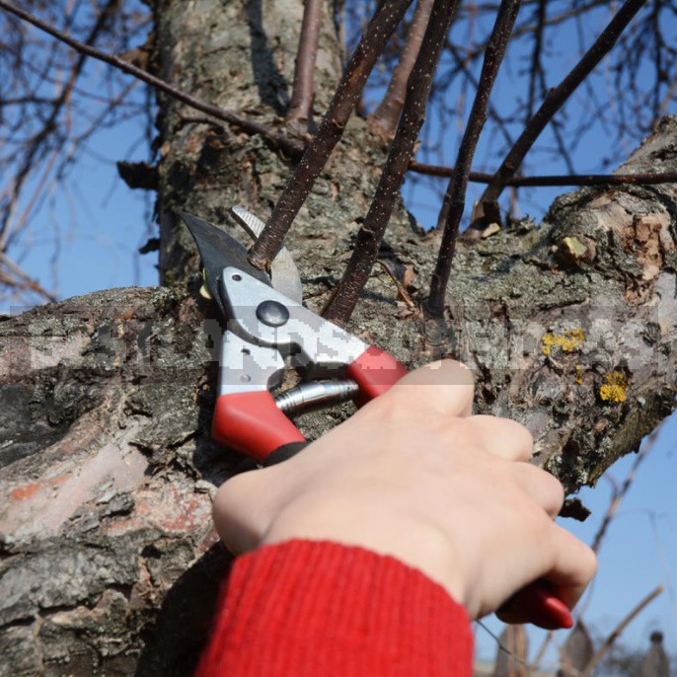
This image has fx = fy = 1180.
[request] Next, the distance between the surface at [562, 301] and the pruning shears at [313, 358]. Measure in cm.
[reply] 10.5 cm.
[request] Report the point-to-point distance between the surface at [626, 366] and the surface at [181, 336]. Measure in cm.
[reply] 16.4 cm.
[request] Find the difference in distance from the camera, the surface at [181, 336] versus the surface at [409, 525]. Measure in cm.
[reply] 12.4 cm.
